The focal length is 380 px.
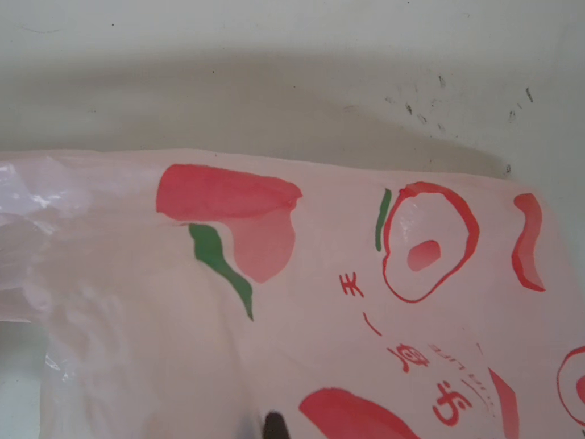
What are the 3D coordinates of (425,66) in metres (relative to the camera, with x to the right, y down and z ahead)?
(0.120, -0.131, 0.368)

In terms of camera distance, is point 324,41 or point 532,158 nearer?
point 532,158

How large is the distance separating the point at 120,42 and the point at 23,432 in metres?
0.36

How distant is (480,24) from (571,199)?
0.554ft

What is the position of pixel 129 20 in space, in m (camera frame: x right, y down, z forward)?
(-0.177, -0.200, 0.398)

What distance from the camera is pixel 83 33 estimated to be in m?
0.40

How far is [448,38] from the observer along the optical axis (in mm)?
374

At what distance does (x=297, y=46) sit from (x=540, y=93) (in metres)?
0.22

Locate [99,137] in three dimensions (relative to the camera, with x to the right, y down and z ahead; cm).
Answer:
(-19.4, -7.6, 36.4)

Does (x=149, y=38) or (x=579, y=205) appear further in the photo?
(x=149, y=38)

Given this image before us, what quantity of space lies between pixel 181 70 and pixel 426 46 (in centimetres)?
23.7

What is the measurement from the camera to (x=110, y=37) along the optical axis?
0.39 meters

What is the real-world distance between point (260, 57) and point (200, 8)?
0.290 ft

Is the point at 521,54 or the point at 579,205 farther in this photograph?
the point at 521,54

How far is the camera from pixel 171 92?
37.3 cm

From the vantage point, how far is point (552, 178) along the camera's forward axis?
33.6 centimetres

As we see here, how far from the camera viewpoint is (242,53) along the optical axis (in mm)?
381

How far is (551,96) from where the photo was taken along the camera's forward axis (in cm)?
35.5

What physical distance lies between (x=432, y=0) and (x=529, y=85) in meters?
0.12

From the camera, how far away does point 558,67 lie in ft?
1.19

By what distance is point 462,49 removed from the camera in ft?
1.22
